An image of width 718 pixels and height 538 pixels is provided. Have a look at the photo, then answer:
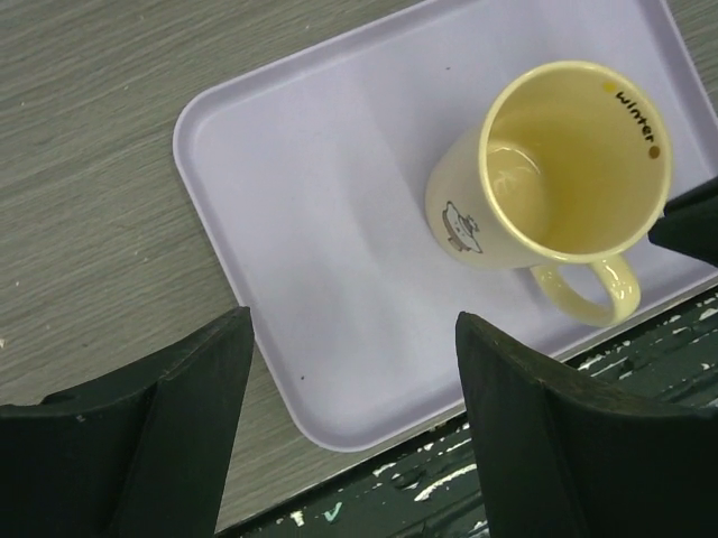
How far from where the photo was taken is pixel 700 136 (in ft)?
0.91

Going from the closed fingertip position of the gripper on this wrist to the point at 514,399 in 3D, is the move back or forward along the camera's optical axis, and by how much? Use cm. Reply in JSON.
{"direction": "back", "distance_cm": 5.5}

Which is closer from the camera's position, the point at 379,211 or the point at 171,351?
the point at 171,351

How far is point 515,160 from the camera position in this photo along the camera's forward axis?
255 millimetres

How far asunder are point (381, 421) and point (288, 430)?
0.05 meters

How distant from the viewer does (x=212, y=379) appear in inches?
4.33

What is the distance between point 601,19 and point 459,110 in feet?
0.37

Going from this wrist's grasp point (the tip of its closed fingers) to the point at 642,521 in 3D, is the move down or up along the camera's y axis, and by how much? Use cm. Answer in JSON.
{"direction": "down", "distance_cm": 1.7}

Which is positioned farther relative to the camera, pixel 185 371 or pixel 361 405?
pixel 361 405

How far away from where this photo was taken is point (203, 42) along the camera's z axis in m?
0.26

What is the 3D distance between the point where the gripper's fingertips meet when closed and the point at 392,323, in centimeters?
11.3

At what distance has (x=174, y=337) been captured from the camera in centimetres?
25.2

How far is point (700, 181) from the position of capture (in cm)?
27.6

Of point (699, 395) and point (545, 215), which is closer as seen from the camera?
point (545, 215)

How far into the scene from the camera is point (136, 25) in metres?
0.25

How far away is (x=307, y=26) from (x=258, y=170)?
0.09 metres

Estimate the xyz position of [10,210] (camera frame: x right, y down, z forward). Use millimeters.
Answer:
(-198, -34, 246)

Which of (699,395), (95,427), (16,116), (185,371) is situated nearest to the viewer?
(95,427)

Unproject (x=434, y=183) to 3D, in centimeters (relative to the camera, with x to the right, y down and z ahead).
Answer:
(4.1, -4.7, 23.8)

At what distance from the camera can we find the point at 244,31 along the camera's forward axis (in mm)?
259

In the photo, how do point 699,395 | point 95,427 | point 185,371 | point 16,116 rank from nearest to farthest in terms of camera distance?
point 95,427 → point 185,371 → point 16,116 → point 699,395

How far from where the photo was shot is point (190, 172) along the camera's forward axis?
9.83 inches

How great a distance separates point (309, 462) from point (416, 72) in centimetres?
24.1

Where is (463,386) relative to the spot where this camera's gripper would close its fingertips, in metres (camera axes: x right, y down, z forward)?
(0.035, 0.020, -0.010)

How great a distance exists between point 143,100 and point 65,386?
170mm

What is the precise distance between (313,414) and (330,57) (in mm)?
210

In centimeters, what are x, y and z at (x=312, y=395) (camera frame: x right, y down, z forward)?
(-2.7, 7.2, 25.4)
